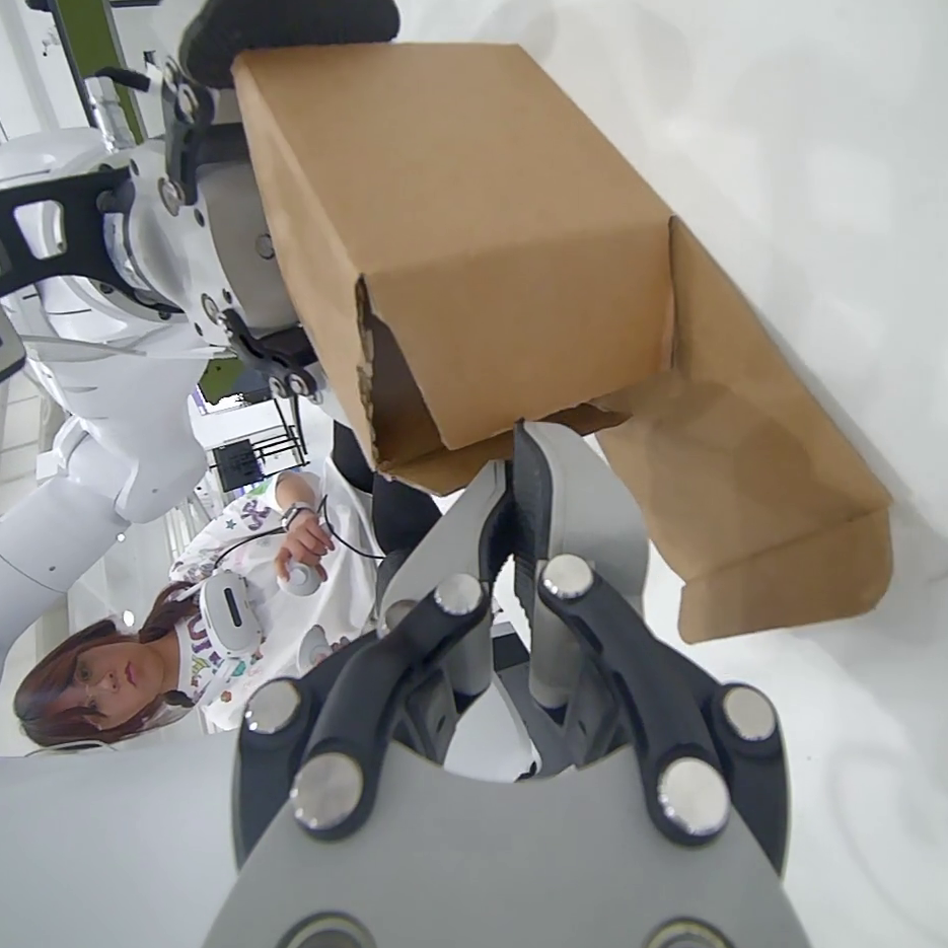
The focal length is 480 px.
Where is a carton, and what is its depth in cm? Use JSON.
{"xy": [480, 268], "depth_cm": 8.9}
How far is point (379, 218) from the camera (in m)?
0.086
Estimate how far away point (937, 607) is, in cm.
8.8
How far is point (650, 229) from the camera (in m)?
0.105
